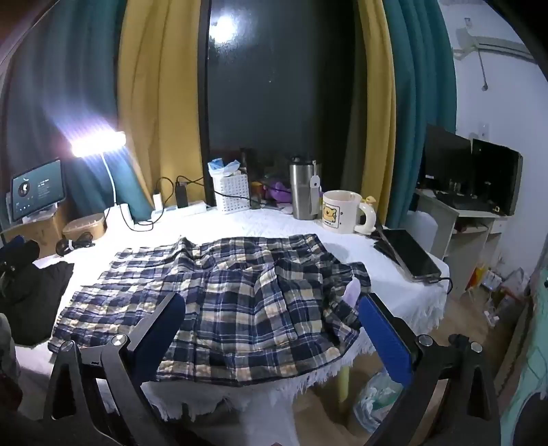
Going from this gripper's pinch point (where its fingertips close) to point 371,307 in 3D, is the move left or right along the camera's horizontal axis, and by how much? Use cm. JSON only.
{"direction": "right", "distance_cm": 4.9}

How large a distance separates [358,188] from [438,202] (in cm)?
47.2

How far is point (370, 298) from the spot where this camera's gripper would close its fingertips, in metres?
0.06

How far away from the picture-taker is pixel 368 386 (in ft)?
1.64

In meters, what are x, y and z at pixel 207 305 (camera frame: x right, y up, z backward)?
(-0.087, -0.093, -0.261)

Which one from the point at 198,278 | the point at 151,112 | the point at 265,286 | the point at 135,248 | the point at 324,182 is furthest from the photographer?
the point at 324,182

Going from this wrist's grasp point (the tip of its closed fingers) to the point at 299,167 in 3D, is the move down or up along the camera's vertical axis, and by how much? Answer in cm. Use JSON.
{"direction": "up", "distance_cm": 20.1}

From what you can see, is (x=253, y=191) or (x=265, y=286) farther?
(x=253, y=191)

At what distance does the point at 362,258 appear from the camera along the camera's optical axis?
1.252ft

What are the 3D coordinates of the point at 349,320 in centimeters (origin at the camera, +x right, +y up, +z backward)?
(8.8, -9.8, -21.8)

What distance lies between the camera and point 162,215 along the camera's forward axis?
609mm

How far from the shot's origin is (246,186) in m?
0.63

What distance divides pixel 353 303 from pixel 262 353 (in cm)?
12.3

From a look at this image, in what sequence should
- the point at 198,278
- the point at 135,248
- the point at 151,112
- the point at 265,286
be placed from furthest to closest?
1. the point at 151,112
2. the point at 135,248
3. the point at 198,278
4. the point at 265,286

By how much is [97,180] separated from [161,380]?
25.57 inches

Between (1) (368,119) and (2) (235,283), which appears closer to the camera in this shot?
(2) (235,283)

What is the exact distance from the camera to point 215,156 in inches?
26.78

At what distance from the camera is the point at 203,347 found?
20.9cm

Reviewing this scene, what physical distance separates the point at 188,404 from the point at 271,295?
17.9 cm

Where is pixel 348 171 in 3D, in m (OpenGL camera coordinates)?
(0.313, 0.260, -0.806)

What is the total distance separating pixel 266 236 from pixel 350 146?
0.56m

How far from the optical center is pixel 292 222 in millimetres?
552

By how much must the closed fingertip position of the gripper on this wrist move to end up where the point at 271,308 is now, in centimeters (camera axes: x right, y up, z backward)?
(-0.3, -5.1, -11.3)

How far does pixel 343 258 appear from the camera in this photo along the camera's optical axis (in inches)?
15.27

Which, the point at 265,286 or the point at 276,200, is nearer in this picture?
the point at 265,286

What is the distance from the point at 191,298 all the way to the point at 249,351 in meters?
0.11

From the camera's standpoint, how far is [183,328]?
0.22 meters
